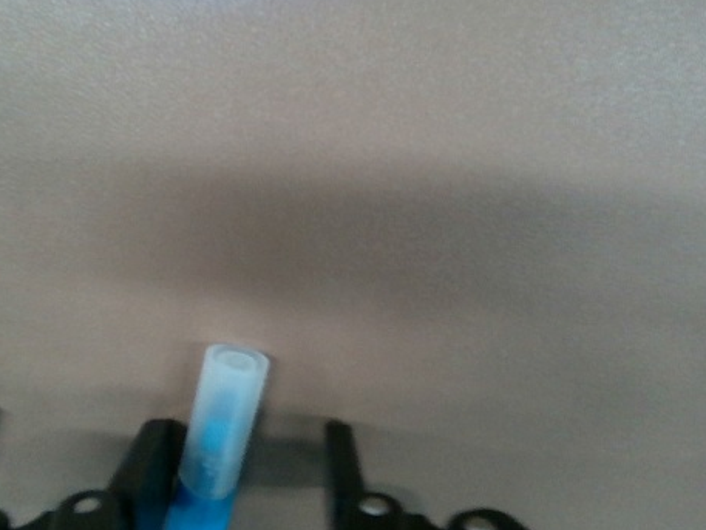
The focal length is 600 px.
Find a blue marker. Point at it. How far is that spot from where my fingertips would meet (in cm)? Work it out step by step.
Where the fingertips would meet: pixel (253, 459), depth ≈ 16.4 cm
Blue marker: pixel (232, 379), depth ≈ 14.1 cm
Forward = object depth - fingertip depth = 14.1 - 16.4 = -2.3 cm
Right of the fingertips ≈ -0.3 cm
Down from the fingertips ≈ -2.7 cm
Straight-line distance = √(forward² + right² + down²) = √((-2.3)² + (-0.3)² + (-2.7)²) = 3.6 cm
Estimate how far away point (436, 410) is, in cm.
15.6
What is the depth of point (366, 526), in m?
0.11
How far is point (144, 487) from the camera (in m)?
0.13
